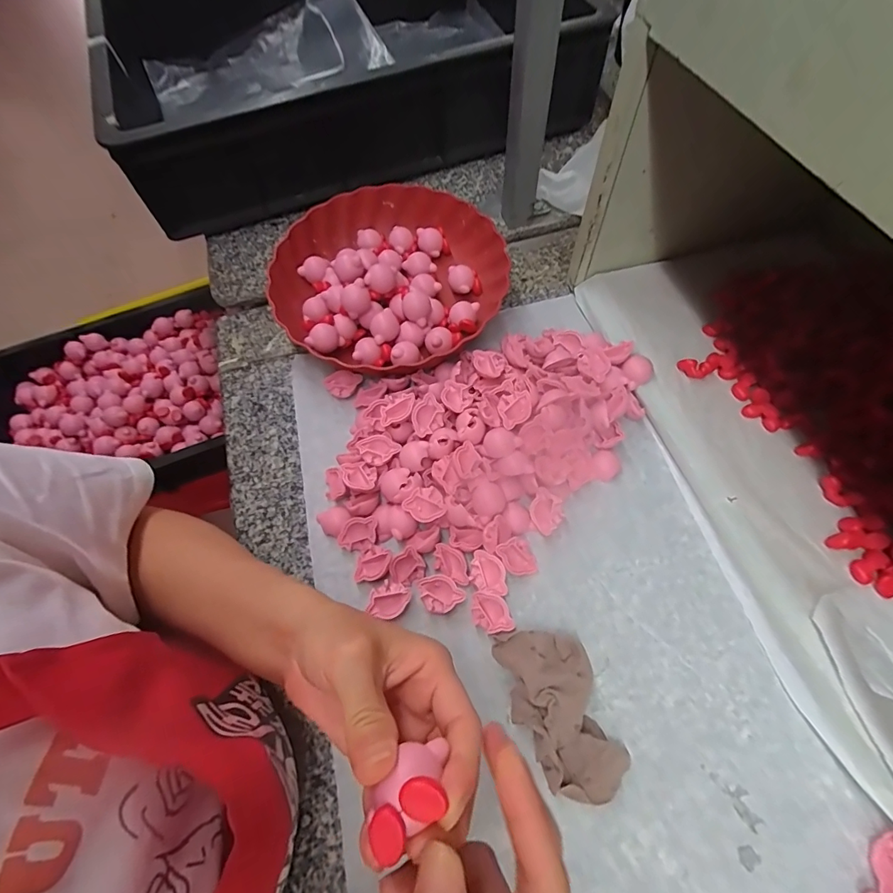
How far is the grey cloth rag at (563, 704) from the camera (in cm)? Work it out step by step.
Edges: (524, 630), (599, 805)
True span: about 13.4 cm
Apparent span = sqrt((599 - 524)^2 + (805 - 630)^2) = 190 px
Focal length: about 440 px
Distance = focal length * true span / apparent span = 440 * 13.4 / 190 = 31.0 cm
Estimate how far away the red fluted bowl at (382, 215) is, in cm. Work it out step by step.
Edges: (267, 279), (509, 279)
True span: about 26.3 cm
Apparent span = 509 - 267 = 242 px
Distance = focal length * true span / apparent span = 440 * 26.3 / 242 = 47.8 cm
